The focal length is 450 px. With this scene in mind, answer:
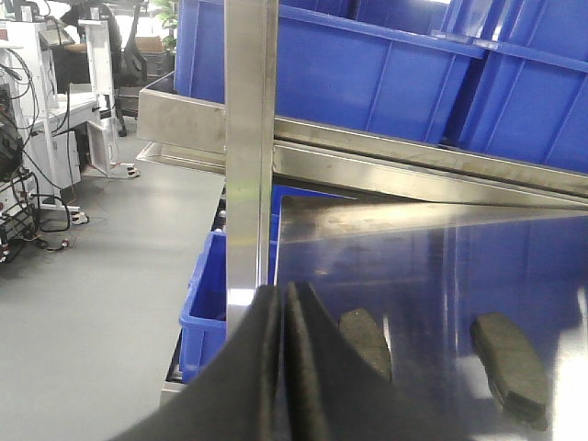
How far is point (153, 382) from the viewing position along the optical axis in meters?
1.39

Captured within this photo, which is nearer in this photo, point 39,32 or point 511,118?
point 511,118

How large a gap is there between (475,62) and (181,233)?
1826 millimetres

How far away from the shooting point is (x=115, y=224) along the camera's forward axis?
2347mm

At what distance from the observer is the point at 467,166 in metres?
0.67

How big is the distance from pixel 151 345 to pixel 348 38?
4.114 feet

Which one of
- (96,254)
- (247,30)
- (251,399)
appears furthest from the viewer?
(96,254)

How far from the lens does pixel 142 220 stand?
7.938 feet

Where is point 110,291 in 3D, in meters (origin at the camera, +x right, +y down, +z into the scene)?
(-0.684, 0.362, 1.811)

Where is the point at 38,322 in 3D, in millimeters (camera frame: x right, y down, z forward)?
(-868, 434, 1620)

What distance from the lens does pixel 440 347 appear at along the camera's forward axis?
1.172 ft

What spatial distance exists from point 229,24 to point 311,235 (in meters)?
0.27

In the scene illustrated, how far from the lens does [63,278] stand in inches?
73.85

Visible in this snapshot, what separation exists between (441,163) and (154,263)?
1.62 m

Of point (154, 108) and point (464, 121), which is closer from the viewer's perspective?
point (154, 108)

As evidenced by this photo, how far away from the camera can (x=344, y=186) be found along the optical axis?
0.65 metres

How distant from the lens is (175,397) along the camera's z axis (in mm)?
71

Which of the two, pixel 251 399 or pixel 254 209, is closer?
pixel 251 399

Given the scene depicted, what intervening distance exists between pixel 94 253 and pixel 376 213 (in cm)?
179.9

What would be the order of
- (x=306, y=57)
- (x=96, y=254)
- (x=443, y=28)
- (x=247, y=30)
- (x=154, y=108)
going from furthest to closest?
(x=96, y=254)
(x=443, y=28)
(x=306, y=57)
(x=154, y=108)
(x=247, y=30)

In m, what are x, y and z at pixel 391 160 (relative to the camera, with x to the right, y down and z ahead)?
(0.162, -0.060, 0.668)

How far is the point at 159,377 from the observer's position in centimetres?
140.4

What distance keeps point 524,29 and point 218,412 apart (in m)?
0.73
